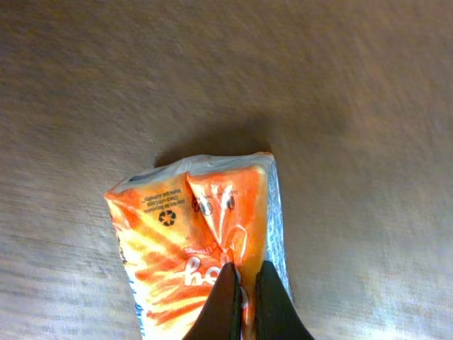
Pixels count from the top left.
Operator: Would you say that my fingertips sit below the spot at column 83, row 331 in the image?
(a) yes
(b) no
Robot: b
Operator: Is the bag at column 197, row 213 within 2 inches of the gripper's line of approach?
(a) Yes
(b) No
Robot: a
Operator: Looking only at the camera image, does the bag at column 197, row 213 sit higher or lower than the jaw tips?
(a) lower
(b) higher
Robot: b
